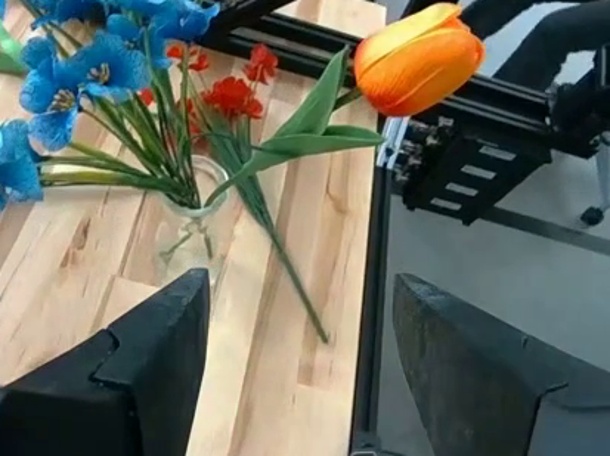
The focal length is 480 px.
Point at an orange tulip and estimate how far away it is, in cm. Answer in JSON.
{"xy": [417, 64], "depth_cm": 16.9}
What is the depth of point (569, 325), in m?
1.489
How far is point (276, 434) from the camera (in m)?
0.376
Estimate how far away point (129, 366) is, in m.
0.064
